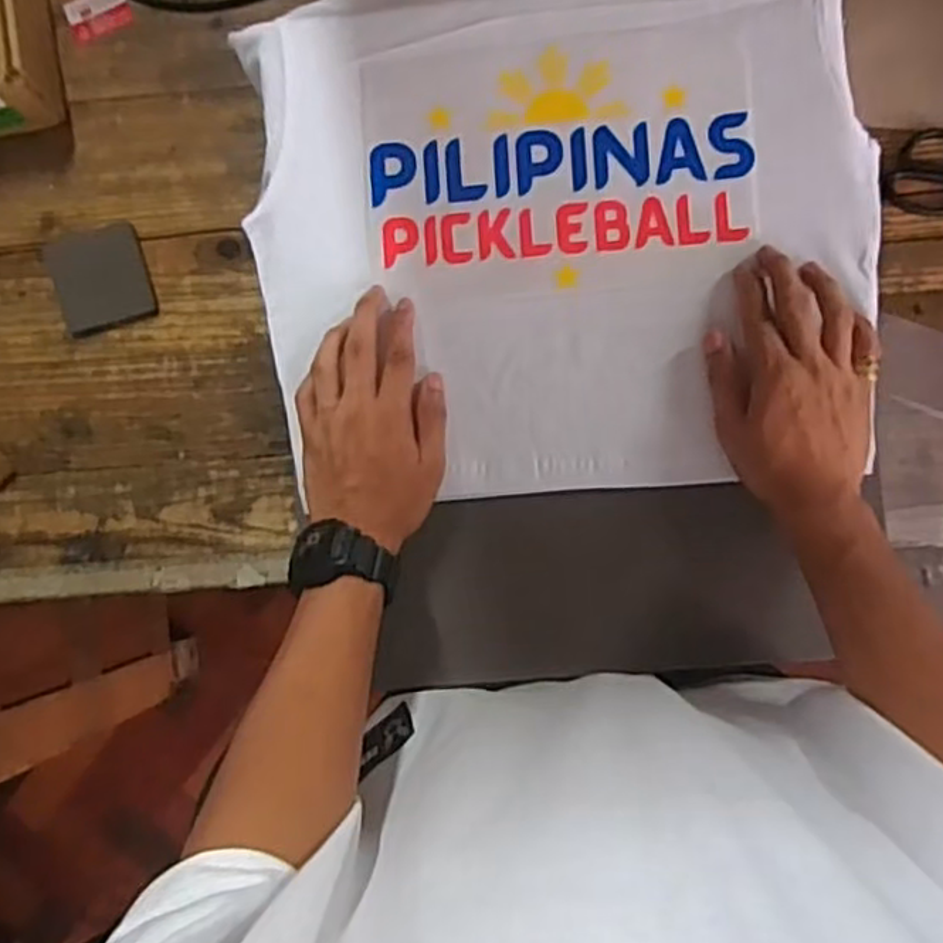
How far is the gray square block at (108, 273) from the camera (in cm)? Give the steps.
Edges: (83, 230), (113, 330)
True size ≈ 8.6 cm
Apparent size = √((113 - 83)² + (330 - 230)²) = 104 px
Focal length ≈ 890 px
Depth = focal length × true size / apparent size = 890 × 8.6 / 104 = 73.6 cm
